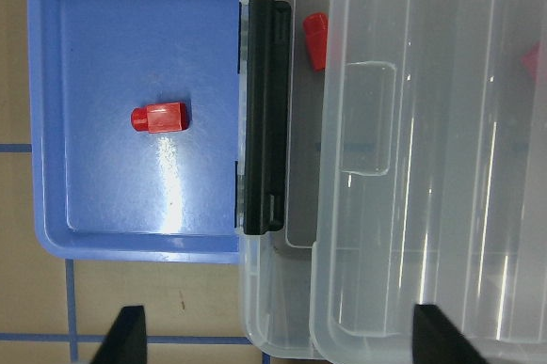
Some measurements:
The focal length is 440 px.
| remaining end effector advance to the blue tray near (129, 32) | 34.7cm |
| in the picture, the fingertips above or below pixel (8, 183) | Below |
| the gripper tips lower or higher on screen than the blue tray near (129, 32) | Lower |
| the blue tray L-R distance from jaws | Left 14.6cm |
